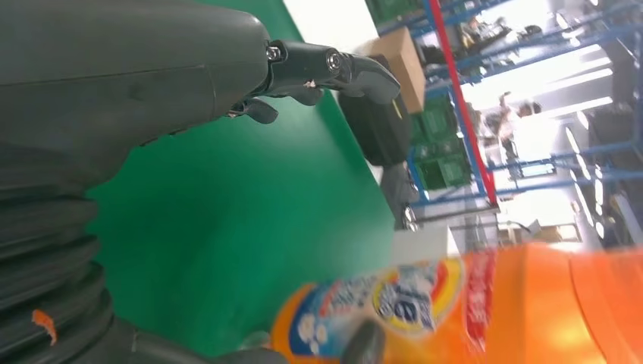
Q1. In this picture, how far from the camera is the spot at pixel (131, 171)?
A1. The range from the camera to the spot at pixel (131, 171) is 36.1 cm.

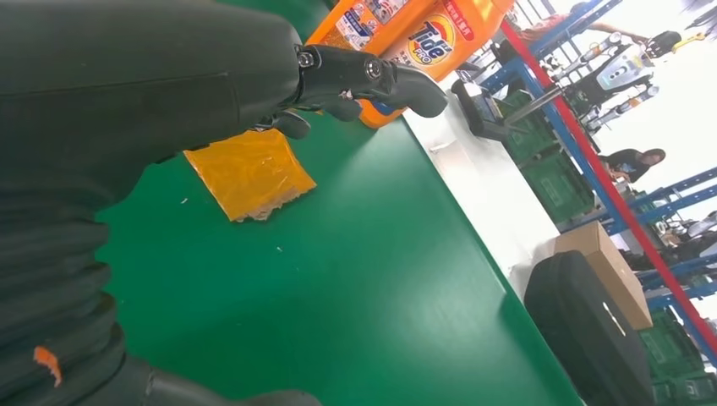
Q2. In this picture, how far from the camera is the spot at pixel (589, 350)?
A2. The range from the camera to the spot at pixel (589, 350) is 63.3 cm.

